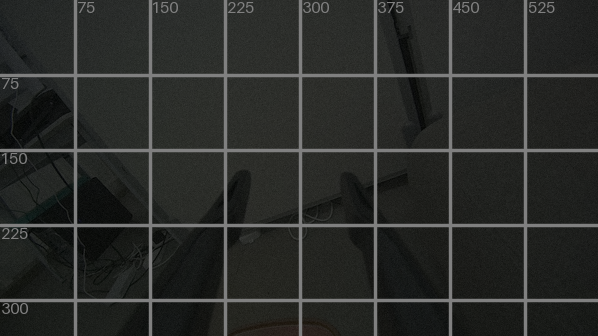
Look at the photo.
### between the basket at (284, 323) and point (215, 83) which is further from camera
point (215, 83)

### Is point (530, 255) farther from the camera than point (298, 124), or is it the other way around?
point (298, 124)

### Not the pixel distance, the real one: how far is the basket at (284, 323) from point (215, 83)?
about 25.3 inches

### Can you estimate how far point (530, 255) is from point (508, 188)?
about 3.2 inches

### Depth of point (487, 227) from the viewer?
about 9.6 inches

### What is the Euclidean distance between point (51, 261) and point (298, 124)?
about 88.1 inches

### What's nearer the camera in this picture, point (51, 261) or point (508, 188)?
point (508, 188)

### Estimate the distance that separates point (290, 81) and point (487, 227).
about 22.6 inches

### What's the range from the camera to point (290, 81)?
about 26.2 inches

